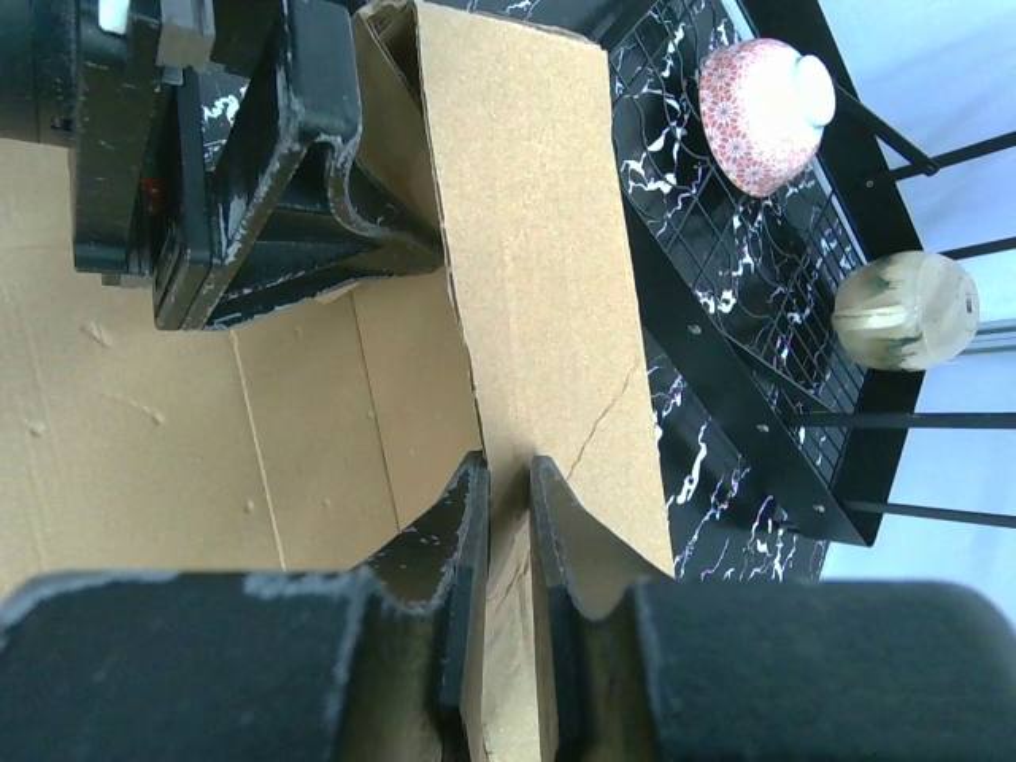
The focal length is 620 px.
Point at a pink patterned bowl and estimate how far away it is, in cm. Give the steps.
Position in the image: (767, 96)
Opposite edges: (751, 40), (787, 181)
Size in the image = sqrt((787 - 751)^2 + (181 - 40)^2) = 146 px
Physical size ≈ 10.2 cm
Depth = focal length * physical size / size in the image = 620 * 10.2 / 146 = 43.3 cm
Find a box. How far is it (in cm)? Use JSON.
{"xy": [277, 443], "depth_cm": 27.9}
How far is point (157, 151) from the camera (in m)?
0.13
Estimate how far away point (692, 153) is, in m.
0.48
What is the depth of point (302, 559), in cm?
28.7
